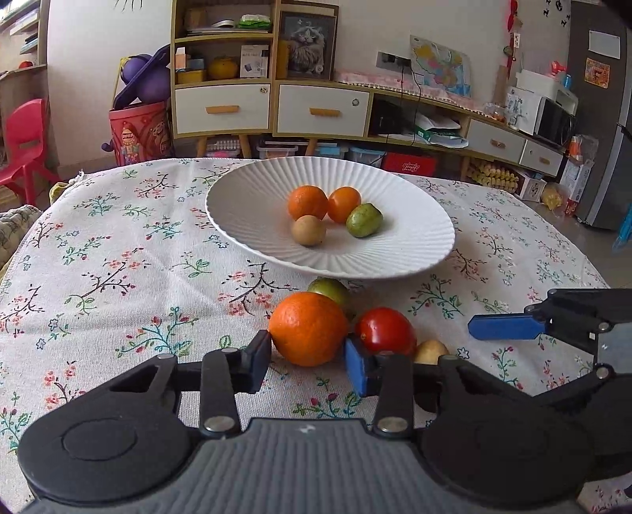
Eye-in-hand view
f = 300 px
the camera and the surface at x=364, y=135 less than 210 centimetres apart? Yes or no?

Yes

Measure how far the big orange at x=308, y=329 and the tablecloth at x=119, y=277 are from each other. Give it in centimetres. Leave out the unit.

16

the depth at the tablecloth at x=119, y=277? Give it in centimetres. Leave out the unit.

20

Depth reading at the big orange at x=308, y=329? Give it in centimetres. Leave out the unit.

14

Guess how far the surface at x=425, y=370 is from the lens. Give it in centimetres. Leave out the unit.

10

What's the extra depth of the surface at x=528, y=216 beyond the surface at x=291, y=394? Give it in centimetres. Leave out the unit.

26

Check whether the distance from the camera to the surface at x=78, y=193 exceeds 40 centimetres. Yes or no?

No

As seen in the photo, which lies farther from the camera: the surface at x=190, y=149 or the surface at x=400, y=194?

surface at x=190, y=149

